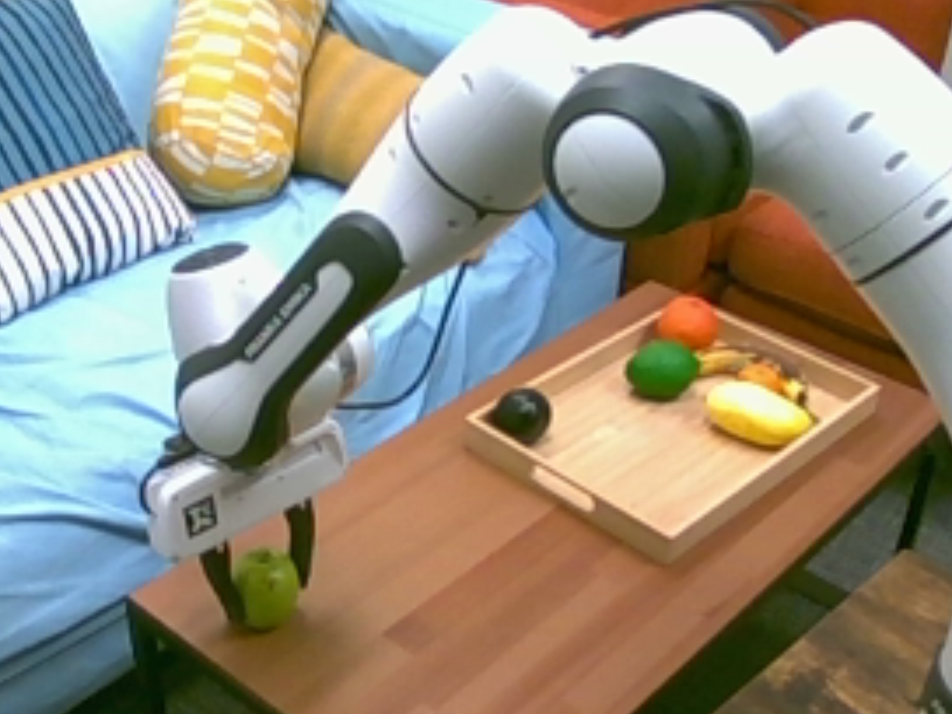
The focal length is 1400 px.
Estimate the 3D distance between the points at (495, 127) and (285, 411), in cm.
26.8
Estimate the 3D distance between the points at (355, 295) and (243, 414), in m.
0.138
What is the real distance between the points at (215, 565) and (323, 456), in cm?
14.0
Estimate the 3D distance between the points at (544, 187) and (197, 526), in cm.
45.5
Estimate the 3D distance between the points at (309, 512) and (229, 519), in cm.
9.7
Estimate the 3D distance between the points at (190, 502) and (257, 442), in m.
0.176
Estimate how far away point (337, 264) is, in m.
0.963
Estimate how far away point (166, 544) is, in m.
1.195
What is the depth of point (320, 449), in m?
1.276
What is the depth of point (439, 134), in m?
0.923
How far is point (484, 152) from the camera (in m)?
0.910
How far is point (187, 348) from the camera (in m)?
1.151
